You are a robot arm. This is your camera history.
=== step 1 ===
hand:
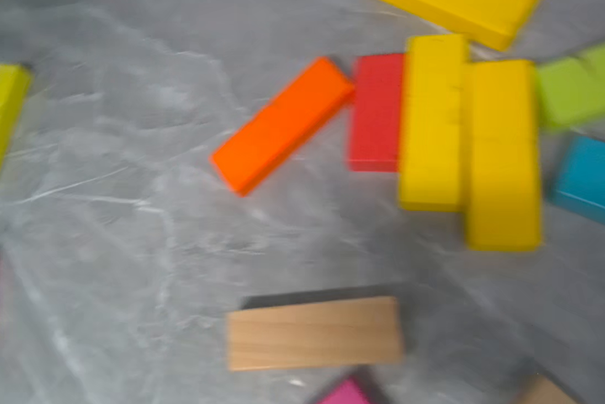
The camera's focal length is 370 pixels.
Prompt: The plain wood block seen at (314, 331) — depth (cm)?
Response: about 19.0 cm

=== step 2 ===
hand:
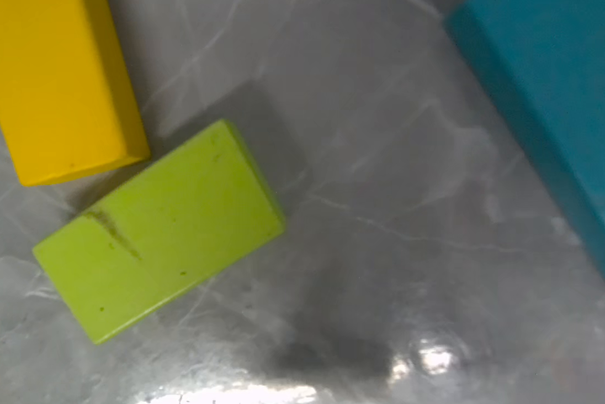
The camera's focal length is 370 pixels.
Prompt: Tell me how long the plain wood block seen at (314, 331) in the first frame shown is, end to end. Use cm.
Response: about 8.8 cm

